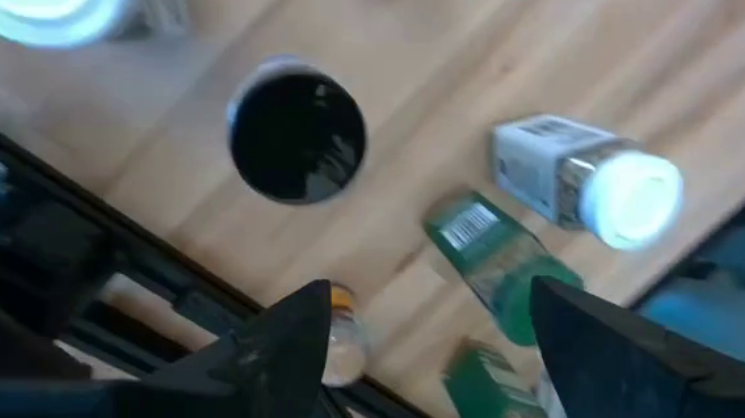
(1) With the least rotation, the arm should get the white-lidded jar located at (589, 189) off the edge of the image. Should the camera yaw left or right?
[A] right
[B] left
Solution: [B] left
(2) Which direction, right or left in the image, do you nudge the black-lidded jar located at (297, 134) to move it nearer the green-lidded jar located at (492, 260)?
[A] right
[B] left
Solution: [A] right
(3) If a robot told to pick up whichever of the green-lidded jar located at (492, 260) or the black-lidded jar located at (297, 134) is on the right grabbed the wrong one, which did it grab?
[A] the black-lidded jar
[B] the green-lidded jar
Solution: [A] the black-lidded jar
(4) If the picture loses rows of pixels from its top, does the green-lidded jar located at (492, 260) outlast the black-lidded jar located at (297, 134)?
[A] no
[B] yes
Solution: [B] yes
